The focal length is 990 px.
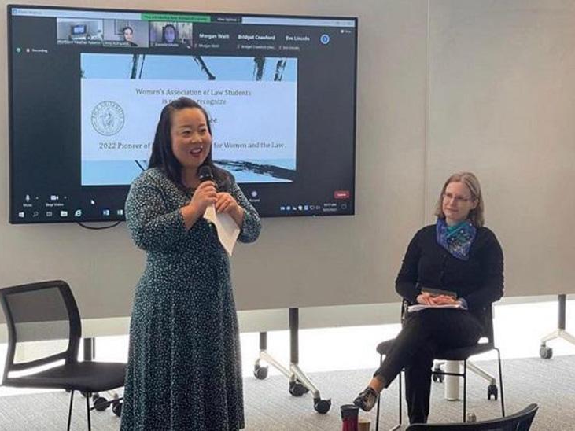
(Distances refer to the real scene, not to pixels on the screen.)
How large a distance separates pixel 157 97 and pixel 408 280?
1.51 m

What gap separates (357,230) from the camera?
17.9 feet

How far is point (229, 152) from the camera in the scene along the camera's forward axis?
199 inches

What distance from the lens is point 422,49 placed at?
549 cm

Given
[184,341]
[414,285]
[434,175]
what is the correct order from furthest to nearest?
[434,175] → [414,285] → [184,341]

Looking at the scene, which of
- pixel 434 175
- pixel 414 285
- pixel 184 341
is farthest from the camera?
pixel 434 175

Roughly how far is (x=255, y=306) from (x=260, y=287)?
105 millimetres

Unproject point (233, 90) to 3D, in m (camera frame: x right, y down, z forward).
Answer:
(-0.27, -0.63, 5.01)

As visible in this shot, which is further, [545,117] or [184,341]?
[545,117]

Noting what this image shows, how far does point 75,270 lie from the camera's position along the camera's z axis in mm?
4974

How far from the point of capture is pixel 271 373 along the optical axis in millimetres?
5715

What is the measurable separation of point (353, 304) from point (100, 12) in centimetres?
209

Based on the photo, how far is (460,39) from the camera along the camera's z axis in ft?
18.2

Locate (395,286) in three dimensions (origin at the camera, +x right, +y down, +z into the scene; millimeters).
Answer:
(557, 368, 5130)

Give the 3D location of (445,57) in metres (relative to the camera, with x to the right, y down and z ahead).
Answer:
(0.88, -0.88, 5.53)

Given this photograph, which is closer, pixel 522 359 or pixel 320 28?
pixel 320 28

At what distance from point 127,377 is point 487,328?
184 centimetres

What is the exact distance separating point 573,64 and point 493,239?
1.74m

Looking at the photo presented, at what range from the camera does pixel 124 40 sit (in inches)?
189

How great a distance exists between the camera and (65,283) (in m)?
4.25

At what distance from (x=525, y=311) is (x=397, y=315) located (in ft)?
3.15

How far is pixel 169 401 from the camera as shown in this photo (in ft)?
11.2
